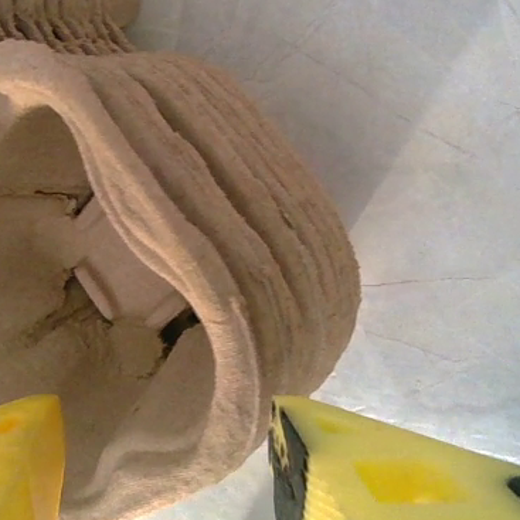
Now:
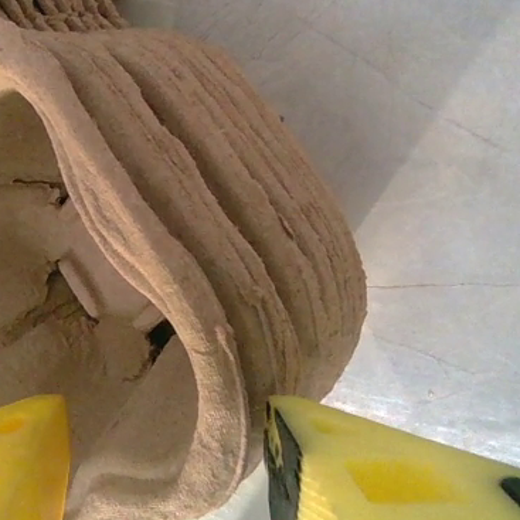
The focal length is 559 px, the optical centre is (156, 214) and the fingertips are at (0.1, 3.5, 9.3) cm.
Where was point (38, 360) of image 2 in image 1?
[58, 360]
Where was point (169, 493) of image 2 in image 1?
[190, 460]
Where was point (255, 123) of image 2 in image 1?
[255, 132]
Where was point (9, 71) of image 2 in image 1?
[42, 87]
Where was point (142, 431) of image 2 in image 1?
[163, 411]
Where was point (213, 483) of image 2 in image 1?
[231, 444]
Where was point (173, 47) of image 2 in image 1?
[179, 67]
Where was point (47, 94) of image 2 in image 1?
[77, 104]
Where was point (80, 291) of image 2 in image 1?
[95, 295]
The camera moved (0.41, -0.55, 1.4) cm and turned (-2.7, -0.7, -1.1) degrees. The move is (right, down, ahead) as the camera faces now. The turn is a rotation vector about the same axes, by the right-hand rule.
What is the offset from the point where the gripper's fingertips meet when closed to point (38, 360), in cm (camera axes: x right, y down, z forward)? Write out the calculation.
In image 1: (58, 360)
Lens distortion: small
With the camera's turn undone = (58, 360) rotated by (2.7, 0.7, 1.1) degrees = (64, 330)
Shift in y = 330 - 360 = -30 px
Pixels from centre = 330 - 214 = 116 px
Depth = (focal length * move down - pixels from centre * move ahead) / shift = (559 * (-0.55) - 116 * 1.4) / (-30) = (-307.45 - 162.4) / (-30) = -469.85 / (-30) = 15.7 cm
Right of the camera = (x - centre x) * depth / focal length = (38 - 156) * 15.7 / 559 = -3.3 cm
Down from the camera = (y - centre y) * depth / focal length = (360 - 214) * 15.7 / 559 = 4.1 cm
Offset = (right, down, depth) - fingertips = (-3.3, 4.1, 15.7) - (0.1, 3.5, 9.3) = (-3.4, 0.6, 6.4) cm
Would closing now pinch that exact spot? no
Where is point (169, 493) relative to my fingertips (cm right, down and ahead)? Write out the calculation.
In image 1: (190, 460)
Lens distortion: small
With the camera's turn undone = (190, 460) rotated by (2.7, 0.7, 1.1) degrees = (192, 430)
Shift in y = 430 - 493 = -63 px
Pixels from centre = 430 - 214 = 216 px
Depth = (focal length * move down - pixels from centre * move ahead) / shift = (559 * (-0.55) - 216 * 1.4) / (-63) = (-307.45 - 302.4) / (-63) = -609.85 / (-63) = 9.7 cm
Right of the camera = (x - centre x) * depth / focal length = (169 - 156) * 9.7 / 559 = 0.2 cm
Down from the camera = (y - centre y) * depth / focal length = (493 - 214) * 9.7 / 559 = 4.8 cm
Offset = (right, down, depth) - fingertips = (0.2, 4.8, 9.7) - (0.1, 3.5, 9.3) = (0.1, 1.3, 0.4) cm
Would closing now pinch that exact spot? maybe
